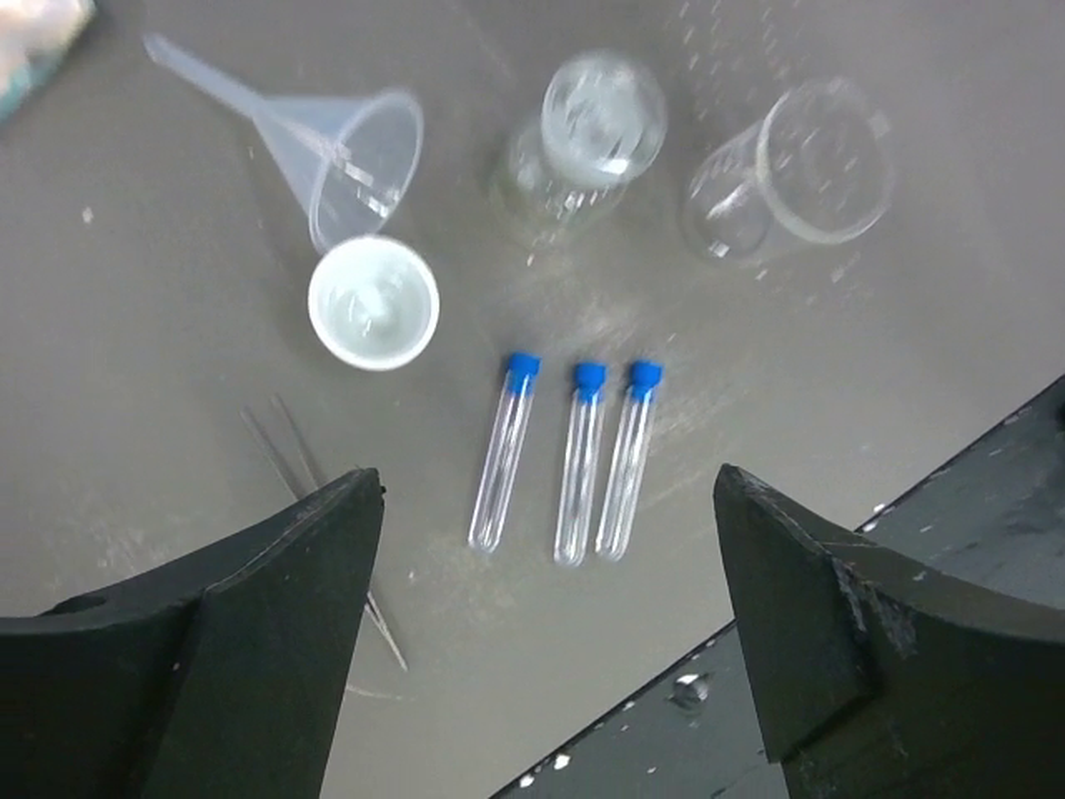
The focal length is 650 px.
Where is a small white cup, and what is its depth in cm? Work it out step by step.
Pixel: (371, 295)
Opposite edges: (373, 237), (373, 370)
Size in pixels = 370 - 237 = 133 px
Real size: about 4.7 cm
Distance from the camera = focal length * real size / size in pixels = 650 * 4.7 / 133 = 23.0 cm
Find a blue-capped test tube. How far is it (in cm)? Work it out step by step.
Pixel: (523, 367)
Opposite edges: (481, 551), (527, 353)
Size in pixels = sqrt((527 - 481)^2 + (551 - 353)^2) = 203 px
Real size: about 8.6 cm
Distance from the camera = focal length * real size / size in pixels = 650 * 8.6 / 203 = 27.5 cm
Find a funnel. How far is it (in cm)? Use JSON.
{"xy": [363, 173], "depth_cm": 25.2}
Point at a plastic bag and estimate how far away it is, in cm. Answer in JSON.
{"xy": [35, 54], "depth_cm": 21.9}
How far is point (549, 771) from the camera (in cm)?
28.4
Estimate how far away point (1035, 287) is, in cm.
34.6
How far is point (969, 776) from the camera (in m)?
0.06
